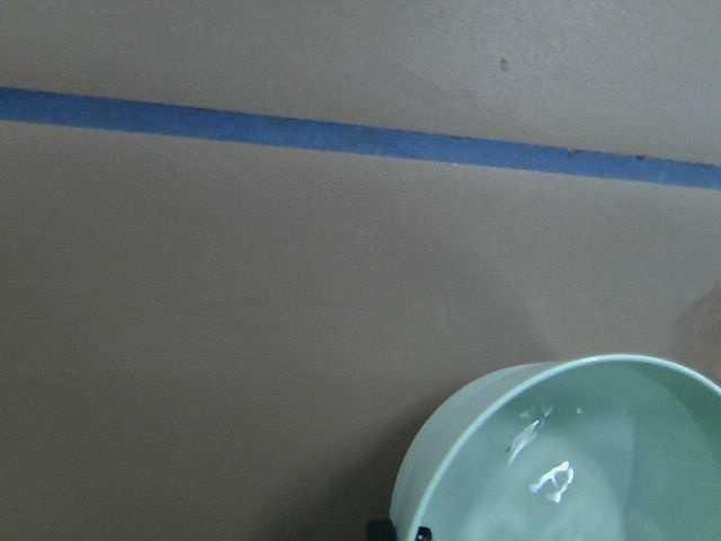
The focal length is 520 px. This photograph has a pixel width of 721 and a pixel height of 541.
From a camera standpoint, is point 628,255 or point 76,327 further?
point 628,255

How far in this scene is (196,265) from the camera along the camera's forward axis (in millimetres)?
169

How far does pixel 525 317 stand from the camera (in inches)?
7.64

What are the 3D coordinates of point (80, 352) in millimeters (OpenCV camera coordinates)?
(-87, 24, 162)

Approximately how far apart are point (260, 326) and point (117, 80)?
0.09 m

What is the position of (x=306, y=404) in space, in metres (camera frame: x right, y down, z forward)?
(-0.018, 0.044, 0.177)

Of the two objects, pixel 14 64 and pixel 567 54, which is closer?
pixel 14 64

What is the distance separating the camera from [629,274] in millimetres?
203

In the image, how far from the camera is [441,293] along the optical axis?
0.612 feet

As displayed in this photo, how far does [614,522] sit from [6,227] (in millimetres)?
230

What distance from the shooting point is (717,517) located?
0.18 m

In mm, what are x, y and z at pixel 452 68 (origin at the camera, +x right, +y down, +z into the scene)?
(32, -73, 186)

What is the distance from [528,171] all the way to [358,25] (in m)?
0.08

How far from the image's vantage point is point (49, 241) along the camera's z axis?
16.0 centimetres

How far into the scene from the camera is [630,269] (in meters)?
0.20

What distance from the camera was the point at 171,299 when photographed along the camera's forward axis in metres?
0.17

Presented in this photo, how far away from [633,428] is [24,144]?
0.22m

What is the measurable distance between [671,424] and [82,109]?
0.729 ft

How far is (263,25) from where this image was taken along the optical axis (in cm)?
17.2

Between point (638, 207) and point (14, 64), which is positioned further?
point (638, 207)

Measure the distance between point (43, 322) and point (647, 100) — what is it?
229mm
